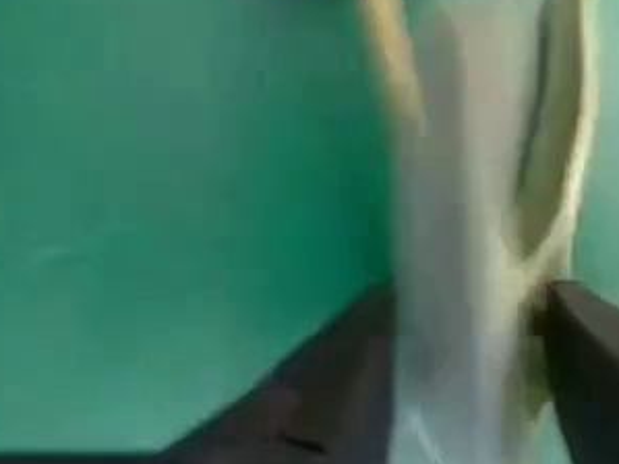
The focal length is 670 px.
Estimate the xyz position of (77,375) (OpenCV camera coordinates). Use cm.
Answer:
(-3.4, 2.1, 10.6)

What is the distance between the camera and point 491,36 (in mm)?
90

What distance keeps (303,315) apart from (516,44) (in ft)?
0.165

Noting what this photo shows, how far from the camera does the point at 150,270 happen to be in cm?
10.3

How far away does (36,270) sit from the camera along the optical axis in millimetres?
103

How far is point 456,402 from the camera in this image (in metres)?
0.098

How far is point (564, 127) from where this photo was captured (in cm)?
9.0

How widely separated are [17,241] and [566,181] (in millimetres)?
79

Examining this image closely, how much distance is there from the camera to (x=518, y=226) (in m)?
0.093

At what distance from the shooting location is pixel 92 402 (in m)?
0.107

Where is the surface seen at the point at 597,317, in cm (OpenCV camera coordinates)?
(3.9, 1.2, 8.5)

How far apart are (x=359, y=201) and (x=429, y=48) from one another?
24mm

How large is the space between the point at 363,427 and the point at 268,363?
3.2 cm

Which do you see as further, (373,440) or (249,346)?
(249,346)

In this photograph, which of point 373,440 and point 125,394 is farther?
point 125,394

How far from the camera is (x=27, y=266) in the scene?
0.339 ft

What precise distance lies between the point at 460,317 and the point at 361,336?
0.063 ft

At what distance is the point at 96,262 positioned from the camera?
0.335ft

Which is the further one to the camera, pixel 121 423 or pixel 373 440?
pixel 121 423

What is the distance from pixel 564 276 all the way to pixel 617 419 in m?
0.028

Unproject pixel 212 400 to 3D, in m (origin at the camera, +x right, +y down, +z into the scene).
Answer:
(-0.014, 0.026, 0.106)
